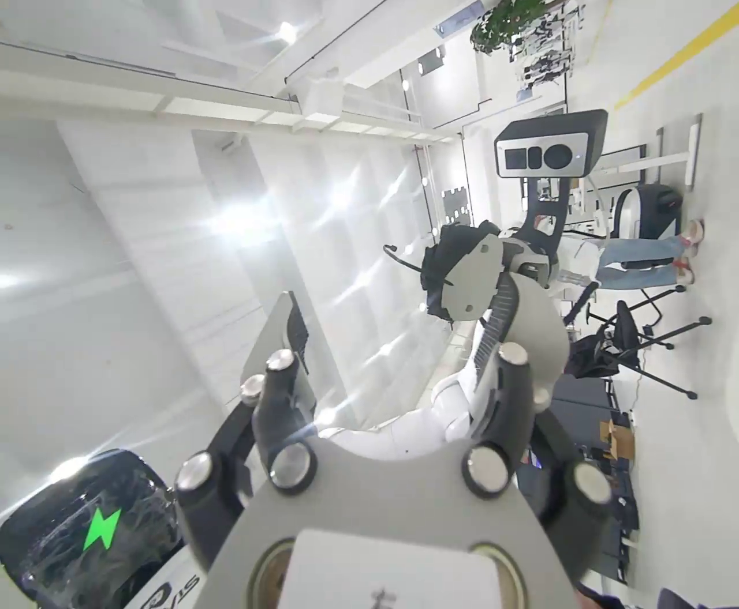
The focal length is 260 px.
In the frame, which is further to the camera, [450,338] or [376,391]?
[450,338]

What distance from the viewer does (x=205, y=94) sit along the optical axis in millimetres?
3639

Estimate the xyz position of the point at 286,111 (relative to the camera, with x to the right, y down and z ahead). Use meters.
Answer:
(-1.795, -2.964, 4.371)

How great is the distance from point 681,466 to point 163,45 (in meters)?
7.37

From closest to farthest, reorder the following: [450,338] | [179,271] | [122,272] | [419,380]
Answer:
[122,272] < [179,271] < [419,380] < [450,338]

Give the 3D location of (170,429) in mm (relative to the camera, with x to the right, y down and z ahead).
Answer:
(-3097, 2026, 3598)

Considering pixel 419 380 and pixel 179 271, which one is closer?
pixel 179 271

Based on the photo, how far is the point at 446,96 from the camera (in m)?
6.41

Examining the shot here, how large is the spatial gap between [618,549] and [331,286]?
6008mm

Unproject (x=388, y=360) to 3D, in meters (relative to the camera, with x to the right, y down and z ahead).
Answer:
(-0.073, 1.780, 6.071)

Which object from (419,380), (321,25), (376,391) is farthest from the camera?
(419,380)

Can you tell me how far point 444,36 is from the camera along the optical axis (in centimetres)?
418.4

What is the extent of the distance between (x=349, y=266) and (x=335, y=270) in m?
0.34

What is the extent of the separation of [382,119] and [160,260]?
15.709ft

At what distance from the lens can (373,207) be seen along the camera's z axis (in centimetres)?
583.8

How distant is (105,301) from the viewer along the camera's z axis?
321.7 cm

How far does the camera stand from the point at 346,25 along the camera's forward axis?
13.696 ft

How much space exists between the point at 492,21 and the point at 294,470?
5990 millimetres

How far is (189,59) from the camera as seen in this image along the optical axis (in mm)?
3643

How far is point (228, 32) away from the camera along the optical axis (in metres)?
3.84

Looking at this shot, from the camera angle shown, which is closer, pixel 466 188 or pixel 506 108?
pixel 506 108

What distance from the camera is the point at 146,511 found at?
41.4 centimetres

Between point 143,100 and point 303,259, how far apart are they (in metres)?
2.88
